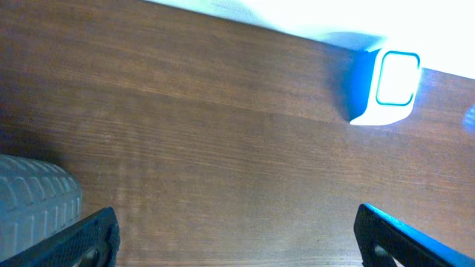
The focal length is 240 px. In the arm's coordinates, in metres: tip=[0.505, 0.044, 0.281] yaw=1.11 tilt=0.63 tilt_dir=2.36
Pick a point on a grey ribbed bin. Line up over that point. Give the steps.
Grey ribbed bin: at (40, 189)
Spot straight below the gripper: (196, 180)
Gap right in the image ≈ -0.156 m
Gap up in the image ≈ -0.003 m
Image right, in the arm's axes = (cos(yaw), sin(yaw)) = (cos(1.11), sin(1.11)) = (0.445, 0.896)
Image up, in the arm's axes = (-sin(yaw), cos(yaw)) = (-0.896, 0.445)
Move = gap right * image right + gap up * image up = -0.156 * (0.445, 0.896) + (-0.003) * (-0.896, 0.445) = (-0.067, -0.141) m
Target = tip + move = (0.505, 0.044) + (-0.067, -0.141) = (0.438, -0.097) m
Distance to move = sqrt((-0.067)^2 + (-0.141)^2) = 0.156 m
Lined up before moving (within 0.02 m)? 0.156 >= 0.02, so no
